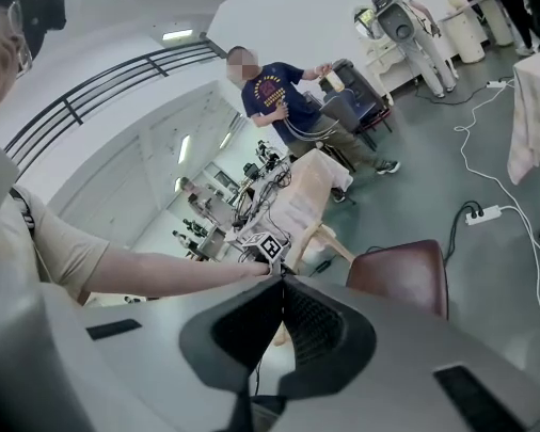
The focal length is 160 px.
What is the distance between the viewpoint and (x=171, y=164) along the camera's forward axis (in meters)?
3.806

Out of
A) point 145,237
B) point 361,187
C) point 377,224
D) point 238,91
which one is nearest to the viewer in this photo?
point 377,224

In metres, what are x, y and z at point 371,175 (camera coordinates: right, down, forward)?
(1.016, -0.389, 1.386)

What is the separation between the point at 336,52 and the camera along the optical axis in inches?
66.20

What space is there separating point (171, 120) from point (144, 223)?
348.3 cm

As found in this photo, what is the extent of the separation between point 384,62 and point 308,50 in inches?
49.96

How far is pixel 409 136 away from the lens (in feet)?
3.938

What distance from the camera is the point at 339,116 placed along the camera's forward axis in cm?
124.4

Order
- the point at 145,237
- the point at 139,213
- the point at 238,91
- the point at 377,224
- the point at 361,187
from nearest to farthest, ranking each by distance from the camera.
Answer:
the point at 377,224, the point at 361,187, the point at 238,91, the point at 139,213, the point at 145,237

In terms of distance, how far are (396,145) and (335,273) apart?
1445 mm

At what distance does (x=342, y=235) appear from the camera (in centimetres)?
128.0

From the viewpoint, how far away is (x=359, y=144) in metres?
1.190

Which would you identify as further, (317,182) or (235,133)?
(235,133)

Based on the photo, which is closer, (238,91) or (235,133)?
(238,91)

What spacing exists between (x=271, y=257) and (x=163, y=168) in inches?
170.79

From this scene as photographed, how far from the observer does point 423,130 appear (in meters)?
1.059

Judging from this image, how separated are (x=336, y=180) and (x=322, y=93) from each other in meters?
2.178

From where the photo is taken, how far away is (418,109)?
4.010 ft

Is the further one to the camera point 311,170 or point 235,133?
point 235,133

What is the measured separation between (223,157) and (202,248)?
9.545ft

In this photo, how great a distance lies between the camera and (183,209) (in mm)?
5041

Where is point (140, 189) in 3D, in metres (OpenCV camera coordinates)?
(-3.041, -0.542, 3.226)

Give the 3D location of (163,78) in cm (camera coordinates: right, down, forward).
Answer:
(-165.5, -197.9, 167.7)
